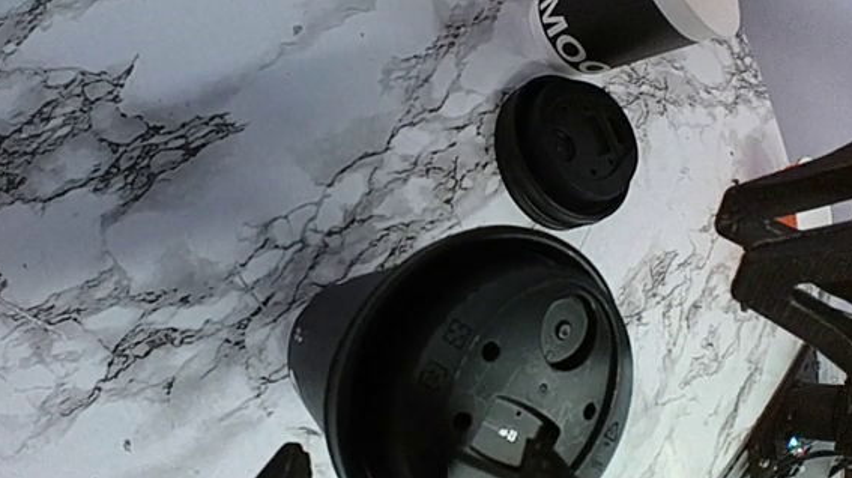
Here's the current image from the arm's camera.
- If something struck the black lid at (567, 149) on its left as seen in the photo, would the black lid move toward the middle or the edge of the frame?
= the edge
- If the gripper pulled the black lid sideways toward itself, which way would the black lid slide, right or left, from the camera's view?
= left
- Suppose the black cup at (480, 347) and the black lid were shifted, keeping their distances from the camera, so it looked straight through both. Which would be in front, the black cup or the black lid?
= the black cup
